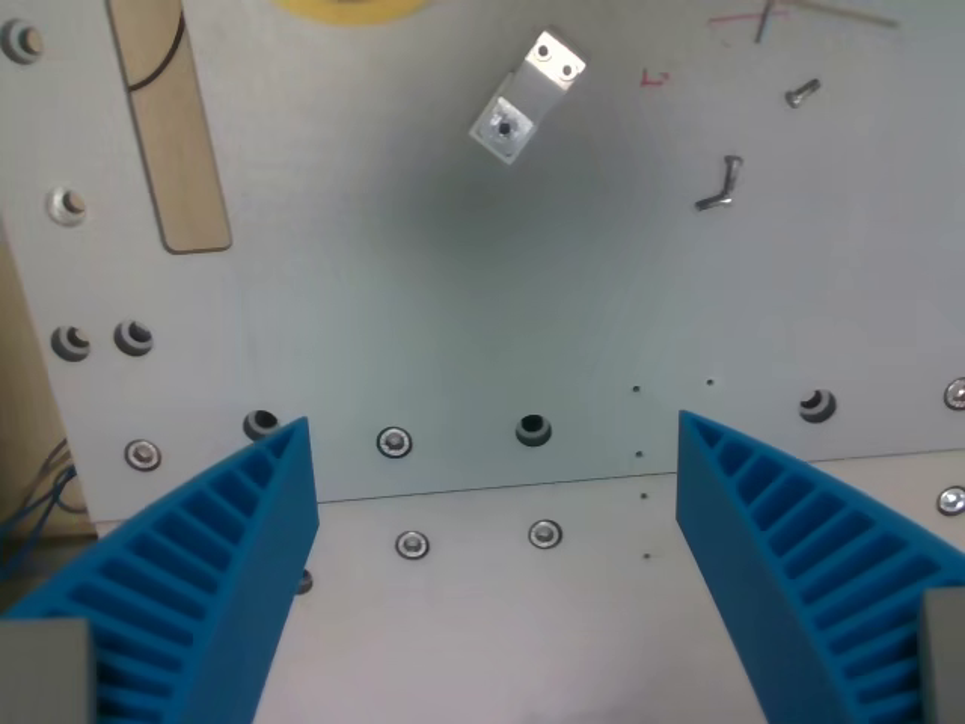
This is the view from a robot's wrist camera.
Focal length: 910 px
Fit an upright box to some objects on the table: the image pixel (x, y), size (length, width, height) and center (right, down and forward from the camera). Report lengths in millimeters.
silver metal bracket: [511, 118]; [50, 22, 29]; [18, -109, 379] mm

